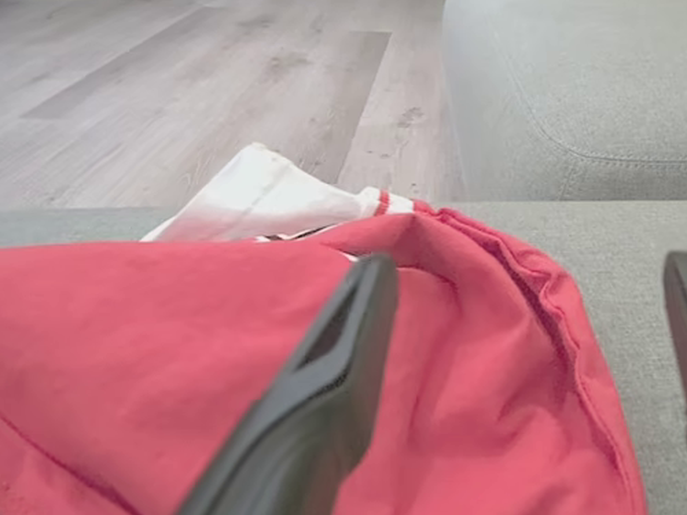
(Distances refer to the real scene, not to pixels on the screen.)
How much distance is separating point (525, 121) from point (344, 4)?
2.22 meters

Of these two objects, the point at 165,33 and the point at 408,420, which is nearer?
the point at 408,420

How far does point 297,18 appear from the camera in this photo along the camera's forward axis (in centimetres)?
246.3

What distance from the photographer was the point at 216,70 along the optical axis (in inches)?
75.81

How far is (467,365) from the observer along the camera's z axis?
0.695 ft

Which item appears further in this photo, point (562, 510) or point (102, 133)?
point (102, 133)

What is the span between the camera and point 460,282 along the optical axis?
8.86 inches

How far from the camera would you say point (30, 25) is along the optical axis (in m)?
2.39

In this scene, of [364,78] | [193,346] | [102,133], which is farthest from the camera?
[364,78]

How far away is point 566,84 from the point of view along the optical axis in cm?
65.3

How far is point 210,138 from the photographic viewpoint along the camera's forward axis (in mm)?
1501

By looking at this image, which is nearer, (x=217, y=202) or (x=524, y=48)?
(x=217, y=202)

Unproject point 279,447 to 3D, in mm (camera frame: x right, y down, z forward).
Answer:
(-6, 19, 73)

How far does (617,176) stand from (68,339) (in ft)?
1.51

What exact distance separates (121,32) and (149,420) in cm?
233.8

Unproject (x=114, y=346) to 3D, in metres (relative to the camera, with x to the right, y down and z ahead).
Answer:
(-0.058, 0.023, 0.198)

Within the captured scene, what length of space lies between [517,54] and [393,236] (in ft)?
2.11

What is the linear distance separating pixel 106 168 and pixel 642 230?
3.956 ft

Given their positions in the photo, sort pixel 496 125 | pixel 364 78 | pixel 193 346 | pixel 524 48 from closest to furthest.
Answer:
pixel 193 346, pixel 496 125, pixel 524 48, pixel 364 78

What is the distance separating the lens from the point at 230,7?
2616 mm

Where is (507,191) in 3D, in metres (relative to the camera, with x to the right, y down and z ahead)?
(0.159, -0.065, 0.647)

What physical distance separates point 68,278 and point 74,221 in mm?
228

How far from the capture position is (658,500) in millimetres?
191
